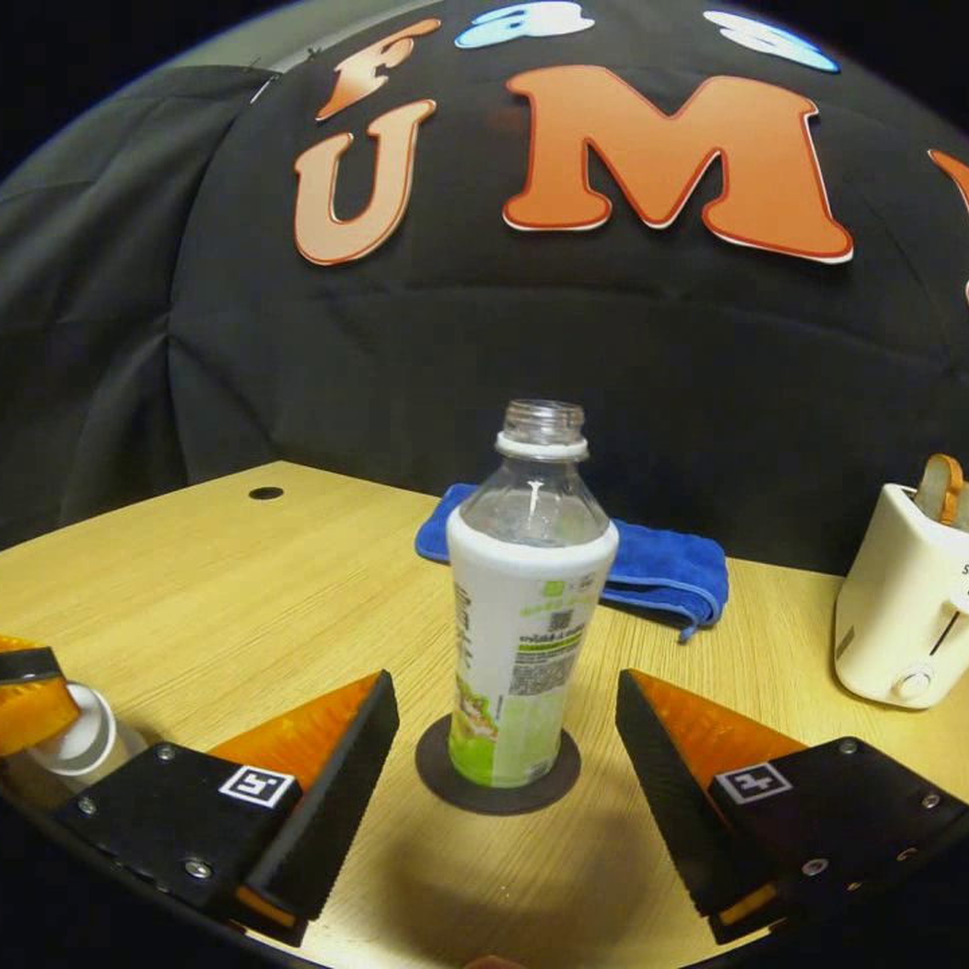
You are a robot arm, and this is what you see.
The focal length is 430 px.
the bottle located at (530, 533) physical width (centimeters): 4.3
true distance the blue towel located at (668, 567) to the dark round coaster located at (477, 798) (centimeters): 25.0
